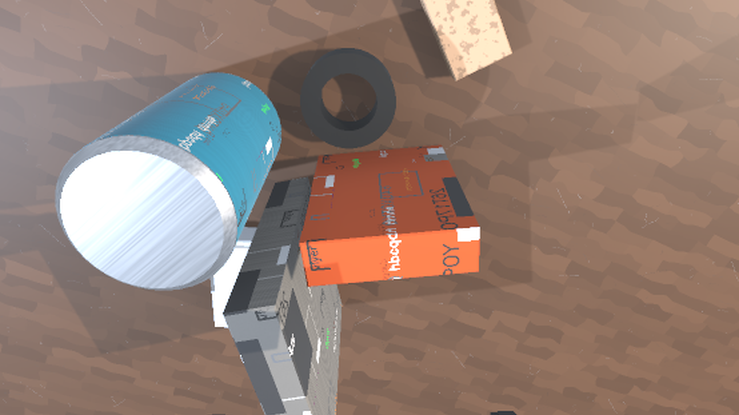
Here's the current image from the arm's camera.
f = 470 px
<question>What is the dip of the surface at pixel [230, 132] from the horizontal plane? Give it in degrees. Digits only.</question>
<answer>90</answer>
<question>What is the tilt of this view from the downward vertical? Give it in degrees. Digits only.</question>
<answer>27</answer>
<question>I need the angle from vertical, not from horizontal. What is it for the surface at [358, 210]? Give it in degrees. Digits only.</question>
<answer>0</answer>
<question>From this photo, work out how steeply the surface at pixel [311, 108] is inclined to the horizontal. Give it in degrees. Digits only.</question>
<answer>0</answer>
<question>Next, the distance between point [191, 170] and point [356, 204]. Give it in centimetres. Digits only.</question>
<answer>8.3</answer>
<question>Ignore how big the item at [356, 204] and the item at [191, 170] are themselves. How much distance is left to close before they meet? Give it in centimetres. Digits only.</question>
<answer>2.4</answer>
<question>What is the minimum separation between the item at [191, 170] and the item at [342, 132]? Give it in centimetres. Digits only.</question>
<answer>1.7</answer>
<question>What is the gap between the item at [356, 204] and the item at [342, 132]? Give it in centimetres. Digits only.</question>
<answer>0.9</answer>
